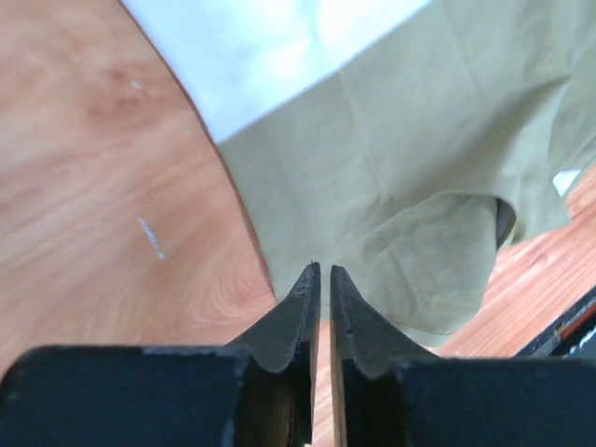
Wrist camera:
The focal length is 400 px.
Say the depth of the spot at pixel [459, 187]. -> 22 centimetres from the camera.
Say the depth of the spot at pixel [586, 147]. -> 28 centimetres from the camera.
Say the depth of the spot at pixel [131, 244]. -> 19 centimetres from the camera.
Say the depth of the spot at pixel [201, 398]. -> 3 centimetres from the camera.
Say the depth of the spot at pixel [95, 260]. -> 19 centimetres from the camera.
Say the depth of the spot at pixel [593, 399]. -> 3 centimetres from the camera.
